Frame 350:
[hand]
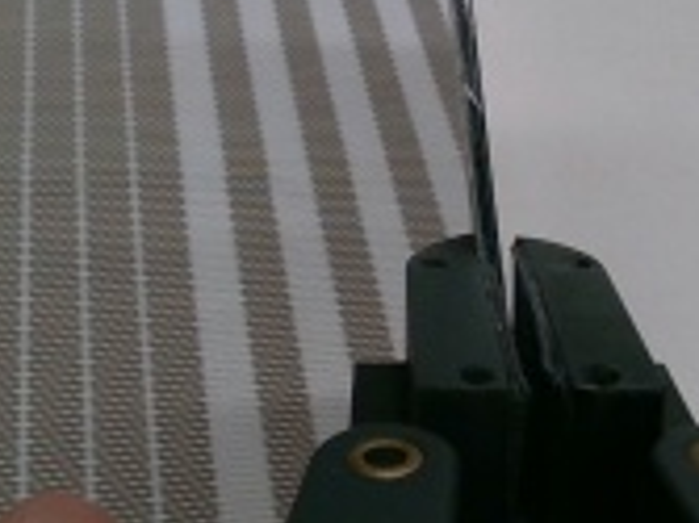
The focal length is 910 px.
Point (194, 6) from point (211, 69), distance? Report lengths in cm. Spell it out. Three centimetres.
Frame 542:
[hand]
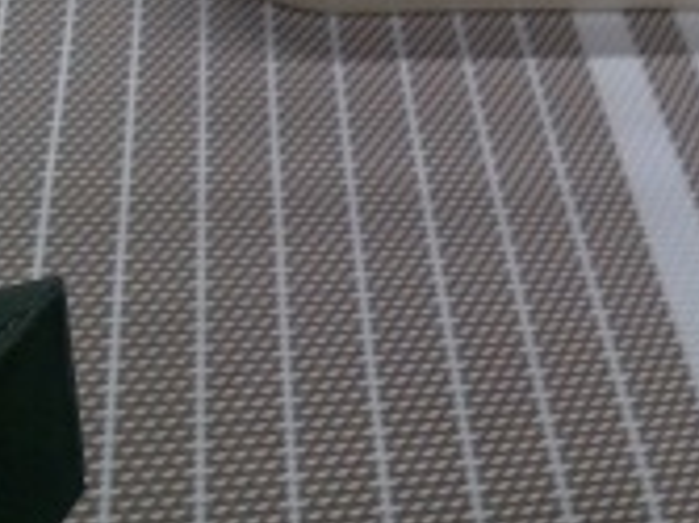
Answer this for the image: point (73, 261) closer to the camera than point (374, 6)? Yep.
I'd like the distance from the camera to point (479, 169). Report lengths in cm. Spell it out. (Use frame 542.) Sixteen centimetres.
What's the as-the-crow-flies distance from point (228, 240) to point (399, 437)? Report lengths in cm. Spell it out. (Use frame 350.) Sixteen centimetres.
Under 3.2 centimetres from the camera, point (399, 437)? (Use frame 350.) Nope.
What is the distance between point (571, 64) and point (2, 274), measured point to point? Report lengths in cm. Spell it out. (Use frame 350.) Thirteen centimetres.
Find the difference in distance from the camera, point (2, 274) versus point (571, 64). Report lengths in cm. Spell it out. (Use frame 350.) Six centimetres.
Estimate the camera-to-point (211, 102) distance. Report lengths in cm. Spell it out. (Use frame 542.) Seventeen centimetres.
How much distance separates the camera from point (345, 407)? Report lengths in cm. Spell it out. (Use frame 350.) Twenty-one centimetres.
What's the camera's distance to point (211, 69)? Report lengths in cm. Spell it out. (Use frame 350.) Twenty-six centimetres.
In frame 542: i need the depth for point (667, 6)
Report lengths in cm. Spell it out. Nineteen centimetres.
